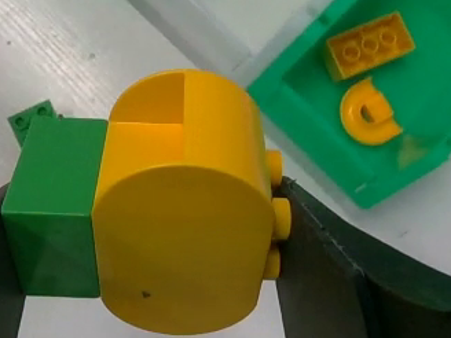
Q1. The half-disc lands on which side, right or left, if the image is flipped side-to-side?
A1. Left

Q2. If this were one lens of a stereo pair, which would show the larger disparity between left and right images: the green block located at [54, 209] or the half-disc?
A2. The green block

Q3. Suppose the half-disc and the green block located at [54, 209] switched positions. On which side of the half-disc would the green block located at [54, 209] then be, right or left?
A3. Right

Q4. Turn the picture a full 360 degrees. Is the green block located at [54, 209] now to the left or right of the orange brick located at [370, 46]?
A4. Left

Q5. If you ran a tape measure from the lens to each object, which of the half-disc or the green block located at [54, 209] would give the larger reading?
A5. The half-disc

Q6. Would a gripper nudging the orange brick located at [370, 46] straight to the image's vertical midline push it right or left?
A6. Left

